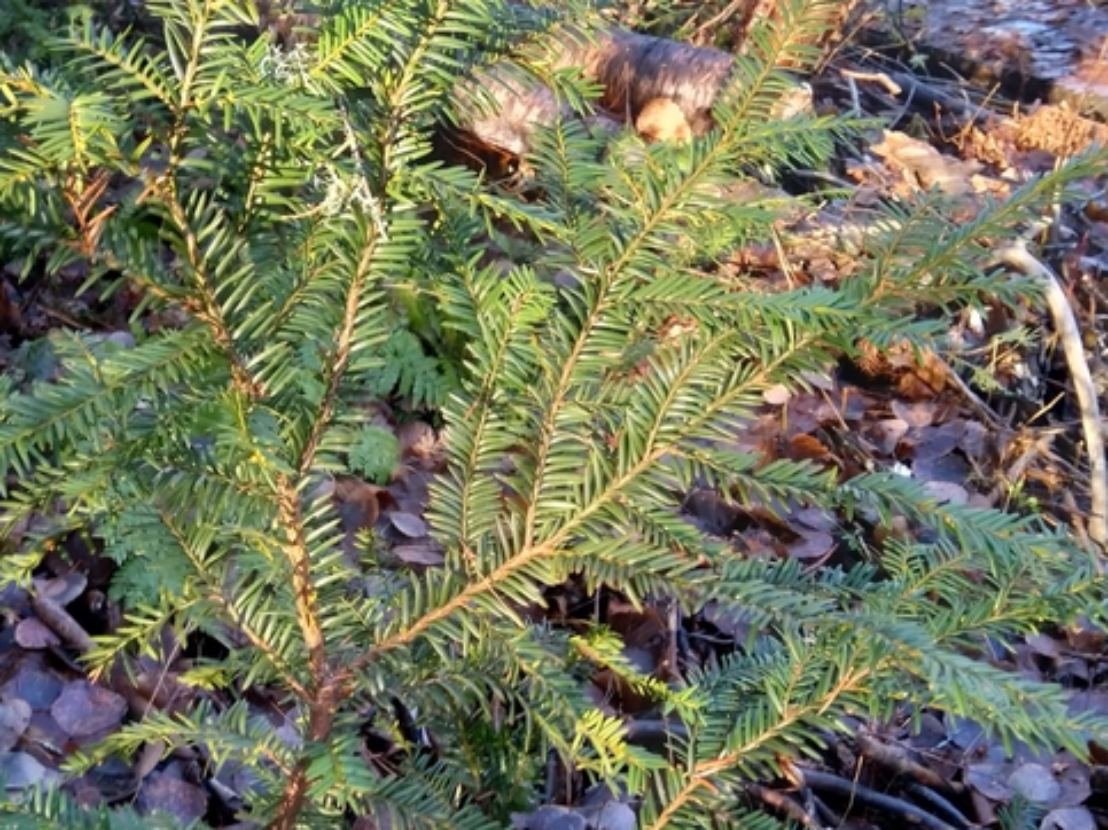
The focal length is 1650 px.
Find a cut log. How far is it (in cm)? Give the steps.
Position in the image: (622, 79)
Edge pixels: (462, 111), (801, 92)
Apparent span = sqrt((801 - 462)^2 + (111 - 92)^2) = 340 px
Actual span: about 42.0 cm
Depth = focal length * actual span / apparent span = 1650 * 42.0 / 340 = 203.8 cm
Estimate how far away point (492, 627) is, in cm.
100.9
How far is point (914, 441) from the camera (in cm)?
185.8
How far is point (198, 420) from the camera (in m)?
1.02
